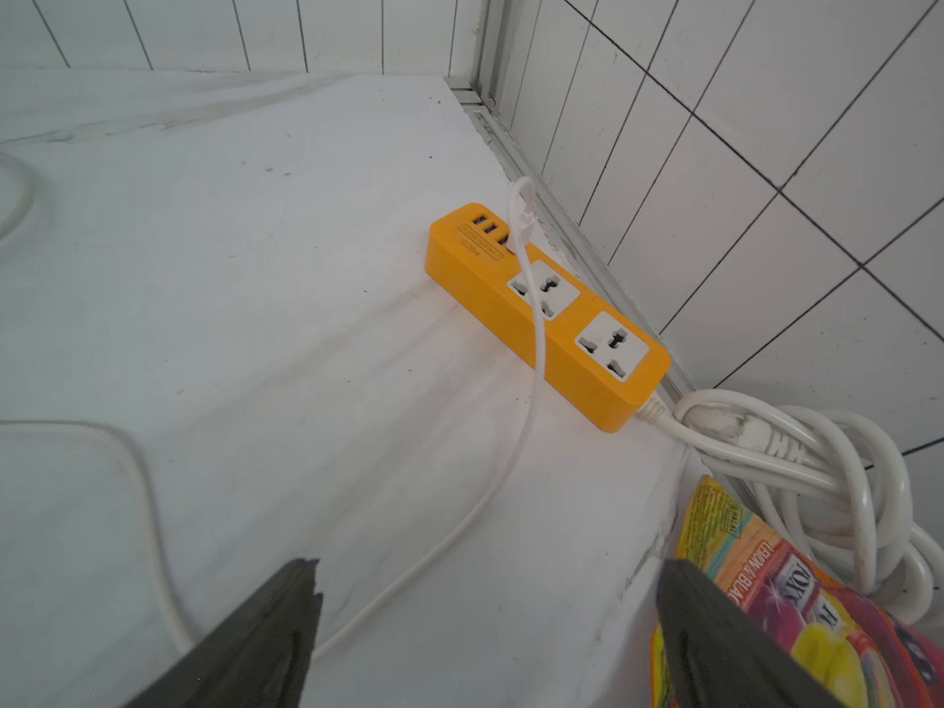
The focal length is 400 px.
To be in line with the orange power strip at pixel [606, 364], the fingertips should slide 2.4 inches to the right.
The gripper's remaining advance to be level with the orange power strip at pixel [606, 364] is 5.0 inches.
